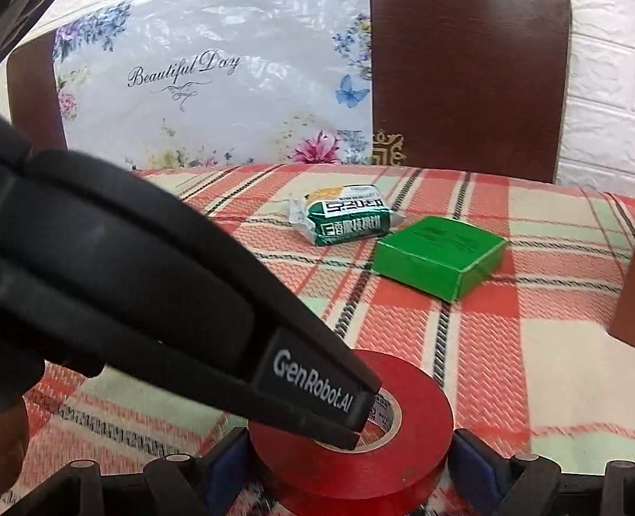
(1) Along the camera's depth axis, how much farther is pixel <506, 247> than pixel <609, 487>, in meters?
Solution: Around 0.208 metres deeper.
(2) Along the camera's depth axis, how much farther is pixel <367, 94> than pixel <588, 451>, in meters?
Solution: Around 0.309 metres deeper.
(3) Along the camera's depth axis, how much farther is pixel <197, 115> than pixel <329, 489>, in meters?
Solution: Around 0.398 metres deeper.
(4) Can you tell if pixel <474, 84> is more than 0.28 metres away from the camera? Yes or no?
Solution: yes
